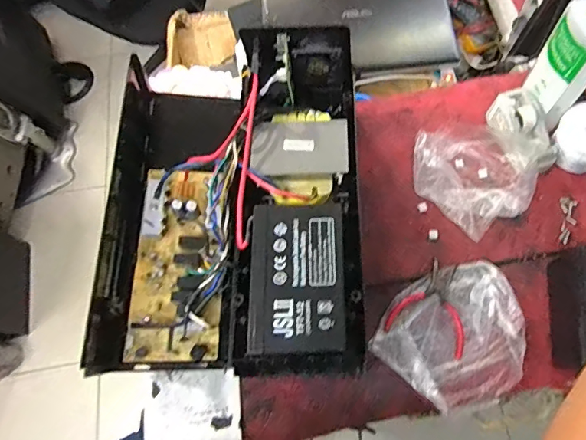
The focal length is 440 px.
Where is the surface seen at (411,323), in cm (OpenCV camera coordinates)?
(14.8, 12.6, 53.9)

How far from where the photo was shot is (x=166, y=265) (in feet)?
1.851

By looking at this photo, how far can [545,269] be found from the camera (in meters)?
0.535

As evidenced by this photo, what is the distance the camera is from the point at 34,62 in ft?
5.748

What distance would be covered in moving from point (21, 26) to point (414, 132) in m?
1.736

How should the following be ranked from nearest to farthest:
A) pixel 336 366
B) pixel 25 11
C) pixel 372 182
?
1. pixel 336 366
2. pixel 372 182
3. pixel 25 11

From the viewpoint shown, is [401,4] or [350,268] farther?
[401,4]

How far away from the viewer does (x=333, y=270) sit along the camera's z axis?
444 millimetres

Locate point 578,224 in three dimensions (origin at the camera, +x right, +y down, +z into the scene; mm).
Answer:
(380, 6, 546)

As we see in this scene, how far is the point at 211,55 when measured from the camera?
83.8 centimetres

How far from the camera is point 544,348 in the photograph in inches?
20.05

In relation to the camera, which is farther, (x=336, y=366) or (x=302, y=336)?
(x=336, y=366)

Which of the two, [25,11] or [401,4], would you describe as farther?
[25,11]

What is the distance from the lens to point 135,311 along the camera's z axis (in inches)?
21.94

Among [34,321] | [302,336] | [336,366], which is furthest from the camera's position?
[34,321]

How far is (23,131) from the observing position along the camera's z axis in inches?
61.78

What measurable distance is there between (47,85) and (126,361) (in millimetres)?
1568

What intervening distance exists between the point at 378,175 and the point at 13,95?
1.612 meters

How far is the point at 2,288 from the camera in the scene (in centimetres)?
152.2

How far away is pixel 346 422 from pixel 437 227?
0.263 m

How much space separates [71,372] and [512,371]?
1.464 m

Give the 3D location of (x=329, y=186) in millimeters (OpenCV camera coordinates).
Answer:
(45, -40, 519)

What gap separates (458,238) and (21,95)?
5.641ft
